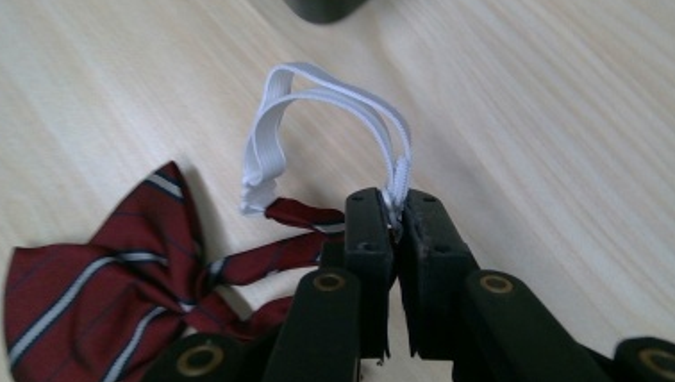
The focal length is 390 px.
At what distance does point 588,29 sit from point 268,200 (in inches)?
6.30

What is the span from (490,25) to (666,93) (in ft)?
0.266

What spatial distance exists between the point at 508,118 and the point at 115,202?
0.179m

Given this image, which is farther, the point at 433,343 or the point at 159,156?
the point at 159,156

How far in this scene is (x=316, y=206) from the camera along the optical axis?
0.170 meters

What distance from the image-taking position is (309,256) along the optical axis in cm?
16.5

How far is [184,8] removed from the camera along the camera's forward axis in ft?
0.601

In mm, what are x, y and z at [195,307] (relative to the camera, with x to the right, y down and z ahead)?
(-58, 48, 160)

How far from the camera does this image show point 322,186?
17.1 cm

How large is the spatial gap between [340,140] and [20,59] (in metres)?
0.158

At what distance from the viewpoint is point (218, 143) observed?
176 millimetres

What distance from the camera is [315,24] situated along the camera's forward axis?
178 mm

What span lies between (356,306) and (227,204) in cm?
12.1

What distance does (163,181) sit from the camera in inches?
6.65

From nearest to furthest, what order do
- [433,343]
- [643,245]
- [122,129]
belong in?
[433,343] < [643,245] < [122,129]

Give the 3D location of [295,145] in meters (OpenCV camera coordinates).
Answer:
(-0.019, -0.020, 0.173)

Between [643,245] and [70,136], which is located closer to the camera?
[643,245]

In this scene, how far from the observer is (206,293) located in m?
0.165

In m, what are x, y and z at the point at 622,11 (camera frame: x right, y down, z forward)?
(0.126, -0.079, 0.166)

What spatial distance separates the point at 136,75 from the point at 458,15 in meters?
0.150

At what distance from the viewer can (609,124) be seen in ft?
0.534

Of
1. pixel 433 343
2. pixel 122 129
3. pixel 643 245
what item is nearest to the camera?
pixel 433 343
